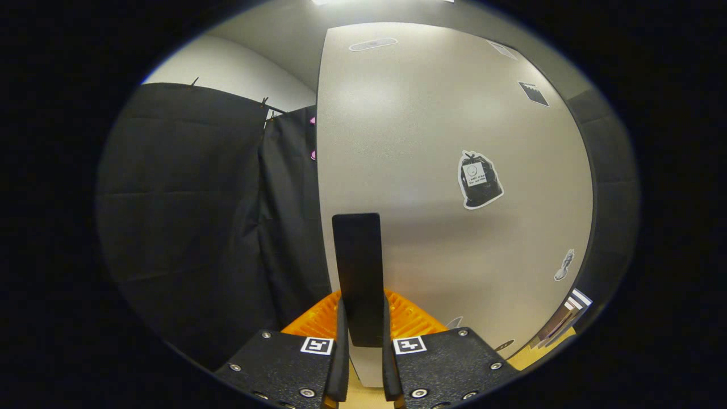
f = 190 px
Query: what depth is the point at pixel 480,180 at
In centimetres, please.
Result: 13.7 centimetres
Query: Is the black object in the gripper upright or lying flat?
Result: It is being held upright.
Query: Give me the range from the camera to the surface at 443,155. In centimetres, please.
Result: 14.1 centimetres
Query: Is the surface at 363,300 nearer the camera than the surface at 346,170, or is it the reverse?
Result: The surface at 363,300
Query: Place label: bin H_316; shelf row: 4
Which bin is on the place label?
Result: The place label gives bin H_316.
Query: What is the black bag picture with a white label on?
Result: a large pale panel
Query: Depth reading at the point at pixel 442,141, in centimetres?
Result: 14.0 centimetres
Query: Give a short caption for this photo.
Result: Gripper holding a black object before a pale panel
